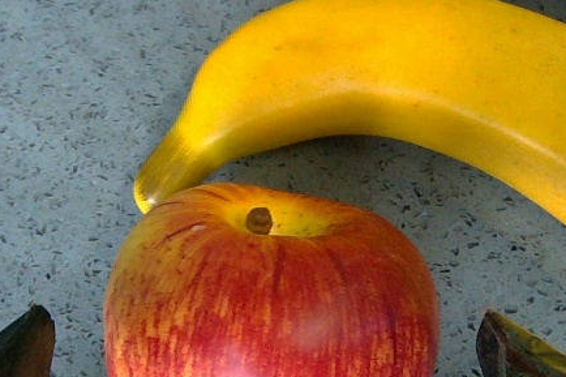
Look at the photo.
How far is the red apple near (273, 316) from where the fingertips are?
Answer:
About 1.1 centimetres
